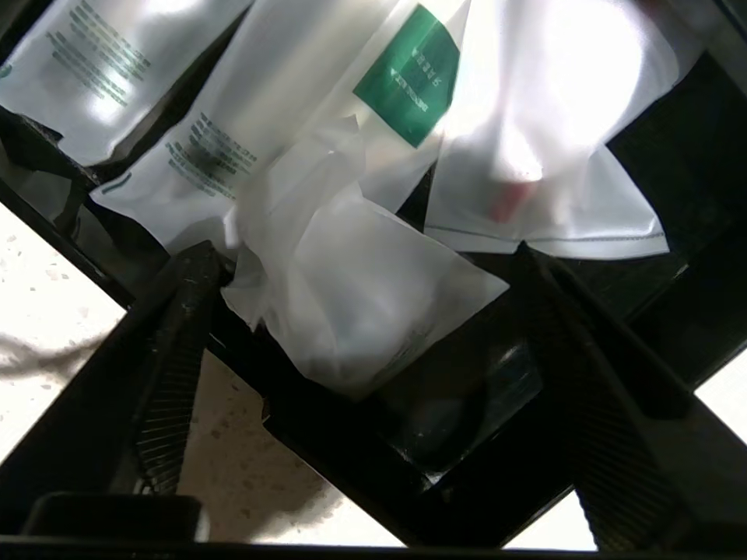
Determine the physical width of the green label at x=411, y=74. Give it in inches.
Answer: ~1.0in
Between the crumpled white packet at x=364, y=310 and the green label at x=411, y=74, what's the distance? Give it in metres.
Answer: ~0.067m
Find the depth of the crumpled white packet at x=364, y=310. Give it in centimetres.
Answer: ~13.3cm
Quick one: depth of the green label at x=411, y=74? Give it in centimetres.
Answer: ~14.0cm
